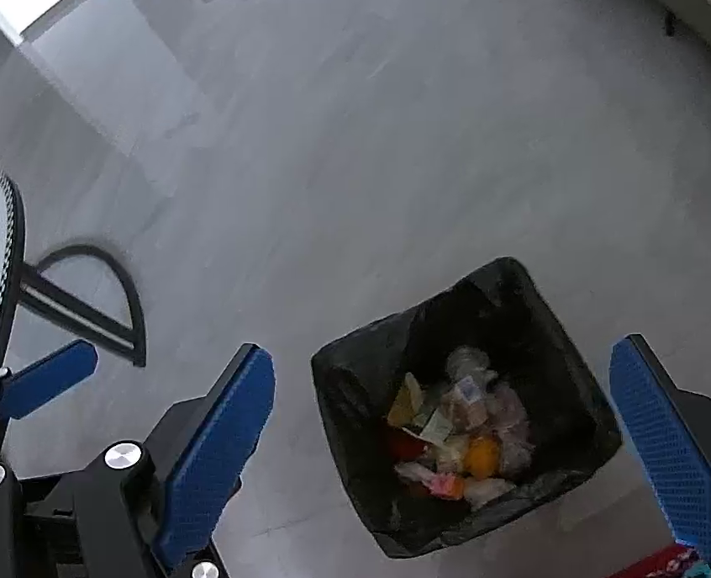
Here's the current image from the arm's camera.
Between the spot at (x=186, y=108) and the spot at (x=399, y=560), the one closer to the camera is the spot at (x=399, y=560).
Between the spot at (x=578, y=306) and the spot at (x=243, y=76), the one closer to the camera is the spot at (x=578, y=306).
From the viewpoint of this photo, the spot at (x=406, y=405) is 805 millimetres away.
